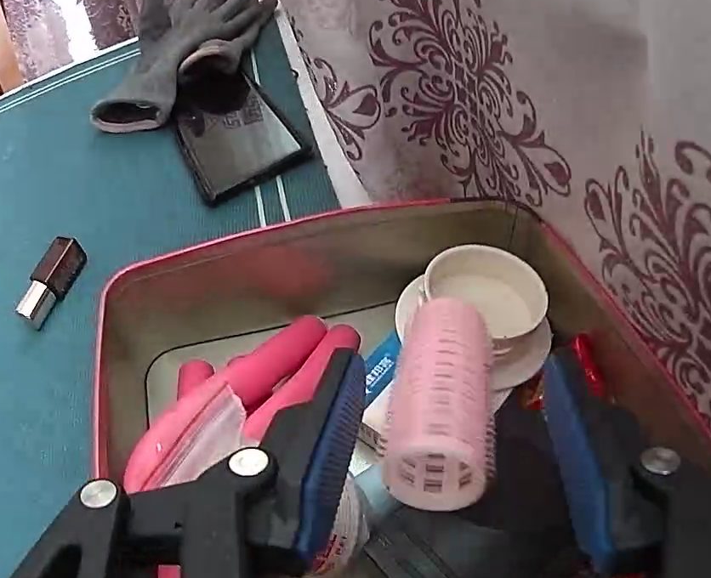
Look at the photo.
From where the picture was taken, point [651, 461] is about 2.8 inches away.
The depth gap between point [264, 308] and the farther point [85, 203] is 4.6 inches.
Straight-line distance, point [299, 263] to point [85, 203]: 8.8 inches.
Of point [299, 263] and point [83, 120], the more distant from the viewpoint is point [83, 120].
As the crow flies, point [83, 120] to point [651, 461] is 19.7 inches.
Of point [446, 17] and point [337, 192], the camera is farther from point [337, 192].
